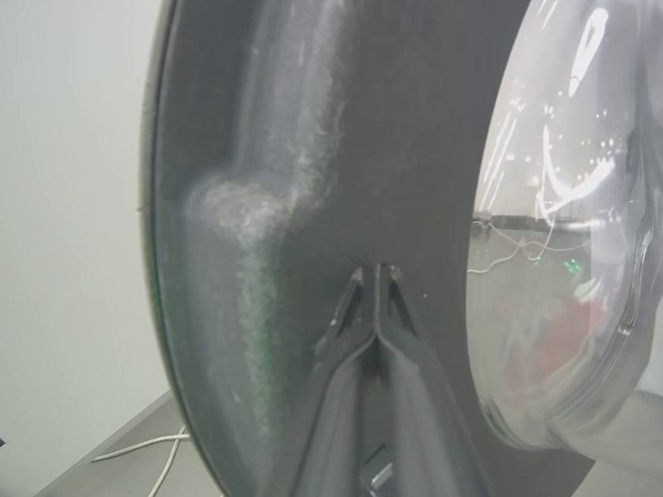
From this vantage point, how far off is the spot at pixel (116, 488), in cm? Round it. 76
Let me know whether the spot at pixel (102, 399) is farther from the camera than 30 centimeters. yes
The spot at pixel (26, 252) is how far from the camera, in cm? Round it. 58
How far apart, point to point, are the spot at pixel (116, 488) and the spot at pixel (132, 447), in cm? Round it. 9
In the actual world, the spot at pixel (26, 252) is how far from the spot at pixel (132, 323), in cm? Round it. 21
